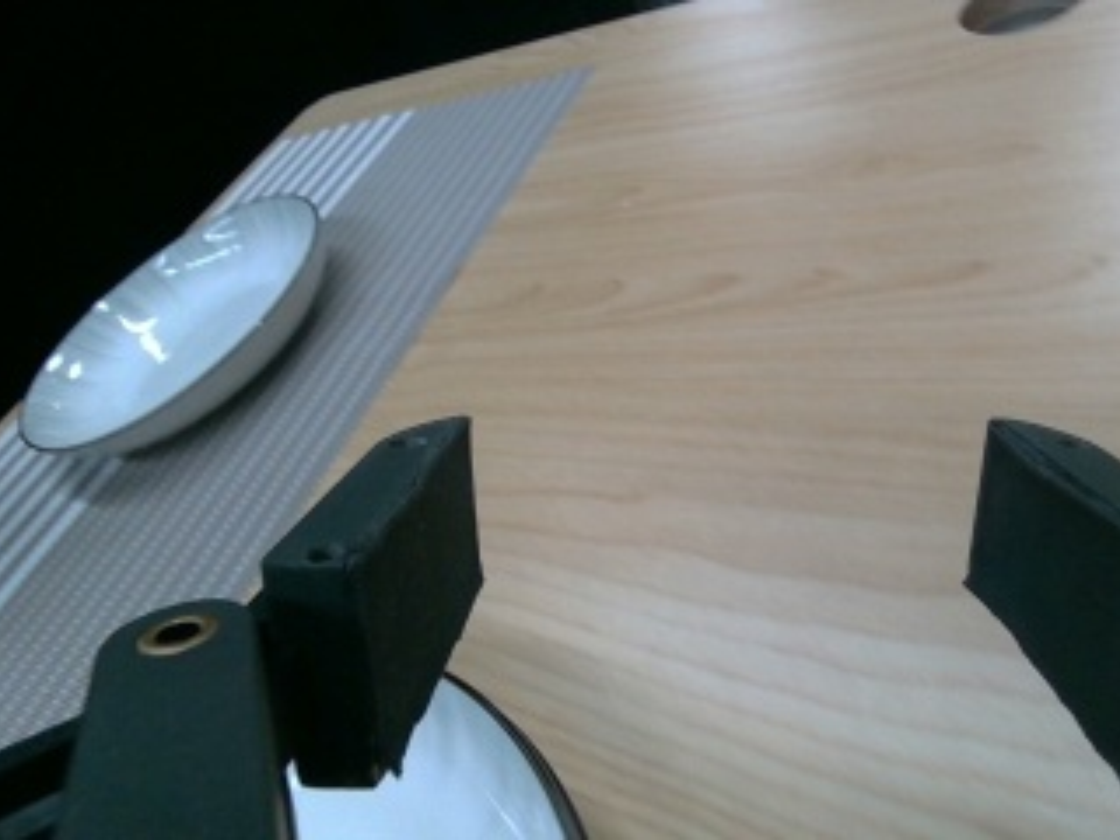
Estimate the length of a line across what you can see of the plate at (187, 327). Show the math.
Actual span ≈ 17.2 cm
Edges: (38, 448), (320, 223)
Apparent span = √((320 − 38)² + (448 − 223)²) = 361 px
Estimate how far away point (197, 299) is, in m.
0.447
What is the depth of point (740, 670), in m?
0.187
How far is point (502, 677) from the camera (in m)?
0.211
